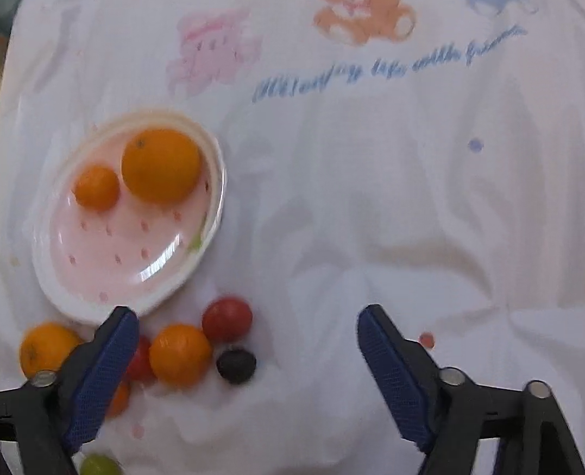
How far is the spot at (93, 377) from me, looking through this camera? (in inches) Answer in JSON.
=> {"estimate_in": 3}
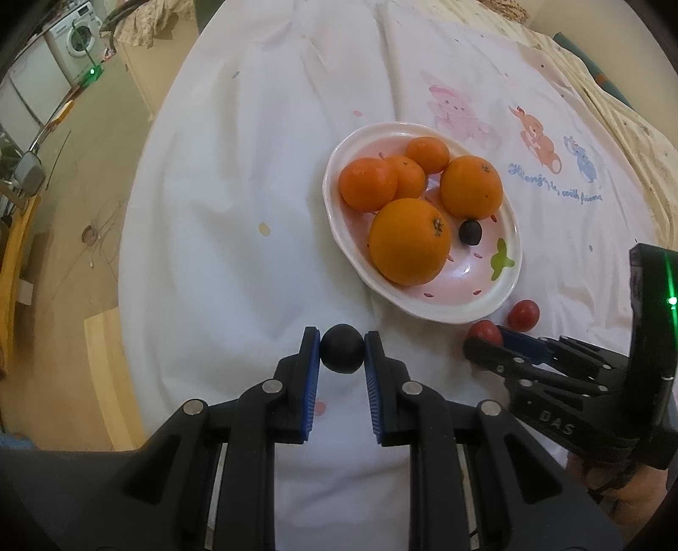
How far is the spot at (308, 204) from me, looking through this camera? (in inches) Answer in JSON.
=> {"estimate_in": 8}
